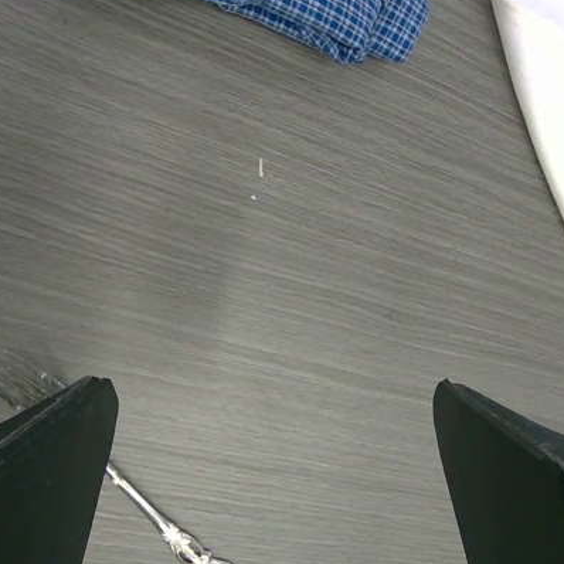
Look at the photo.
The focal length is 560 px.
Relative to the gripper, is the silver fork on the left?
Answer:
Yes.
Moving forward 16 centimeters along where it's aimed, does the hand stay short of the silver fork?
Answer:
No.
